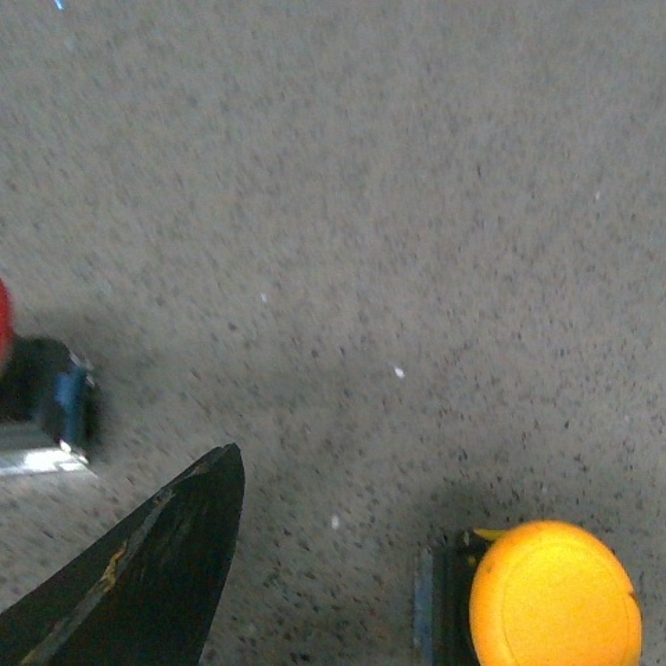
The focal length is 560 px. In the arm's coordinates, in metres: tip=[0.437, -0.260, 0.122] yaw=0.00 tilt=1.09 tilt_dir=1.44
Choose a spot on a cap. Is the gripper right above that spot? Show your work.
Cap: pixel (554, 598)
Spot straight below the gripper: (364, 548)
Gap right in the image ~ 0.018 m
Gap up in the image ~ -0.023 m
Image right, in the arm's axes = (cos(yaw), sin(yaw)) = (cos(0.00), sin(0.00)) = (1.000, 0.000)
Image up, in the arm's axes = (-sin(yaw), cos(yaw)) = (0.000, 1.000)
Move = gap right * image right + gap up * image up = 0.018 * (1.000, 0.000) + (-0.023) * (0.000, 1.000) = (0.018, -0.023) m
Target = tip + move = (0.437, -0.260) + (0.018, -0.023) = (0.455, -0.283) m
Length of the move = sqrt(0.018**2 + (-0.023)**2) = 0.029 m
Lined up (within 0.02 m)? 0.029 >= 0.02, so no
